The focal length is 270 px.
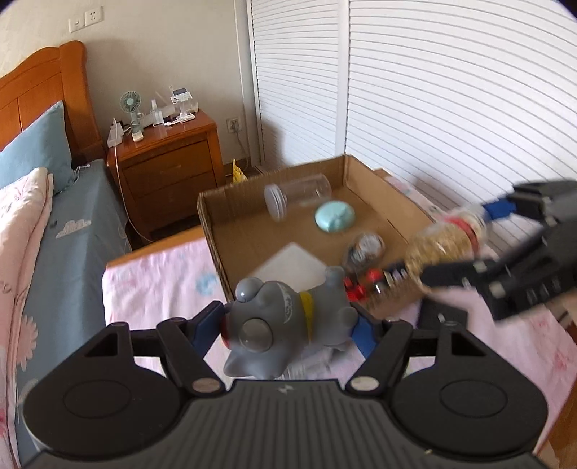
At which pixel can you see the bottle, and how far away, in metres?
(440,245), 0.162 metres

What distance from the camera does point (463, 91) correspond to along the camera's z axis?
0.386 m

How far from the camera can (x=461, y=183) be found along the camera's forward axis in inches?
19.44

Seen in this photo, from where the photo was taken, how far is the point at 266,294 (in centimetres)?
12.3

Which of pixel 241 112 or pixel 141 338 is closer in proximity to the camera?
pixel 141 338

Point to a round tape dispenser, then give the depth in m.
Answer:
[364,247], 0.325 m

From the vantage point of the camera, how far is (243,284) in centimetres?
12.9

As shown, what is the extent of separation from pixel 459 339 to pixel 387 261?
25.5 cm

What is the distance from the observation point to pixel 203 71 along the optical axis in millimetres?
1122

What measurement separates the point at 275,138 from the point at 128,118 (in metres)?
0.756

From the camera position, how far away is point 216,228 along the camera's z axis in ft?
1.266

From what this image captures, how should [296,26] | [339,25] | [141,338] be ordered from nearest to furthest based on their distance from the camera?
[141,338]
[339,25]
[296,26]

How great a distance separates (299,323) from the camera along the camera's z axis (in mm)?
120

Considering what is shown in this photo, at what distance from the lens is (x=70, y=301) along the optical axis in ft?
1.352

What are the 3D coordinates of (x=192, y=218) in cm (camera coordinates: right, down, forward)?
(-44.6, -11.4, 122.8)

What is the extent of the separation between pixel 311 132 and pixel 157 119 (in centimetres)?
68.8

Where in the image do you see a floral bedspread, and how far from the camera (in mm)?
(162, 274), 346 mm

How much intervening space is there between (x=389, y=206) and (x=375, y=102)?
42.3 cm

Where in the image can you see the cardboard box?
[211, 231]

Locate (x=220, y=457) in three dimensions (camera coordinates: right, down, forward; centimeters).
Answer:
(-1.2, 4.1, 3.7)

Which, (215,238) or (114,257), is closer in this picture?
(215,238)
